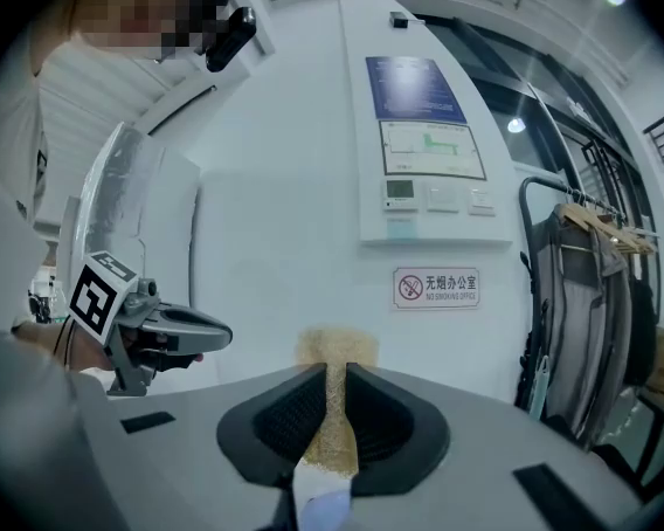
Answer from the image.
Point (338, 360) is at a depth of 105 mm.
The range from the camera to point (274, 316) is 488 mm.
Seen from the camera, of point (352, 326) and point (284, 163) the further one is point (284, 163).
The sponge seen at (337, 351) lies at a distance from point (200, 262) of about 656 mm.
Along the camera's viewing axis, point (235, 339) is 501 mm out.
Measured from the camera, the closer of point (493, 312) and the sponge seen at (337, 351) is the sponge seen at (337, 351).
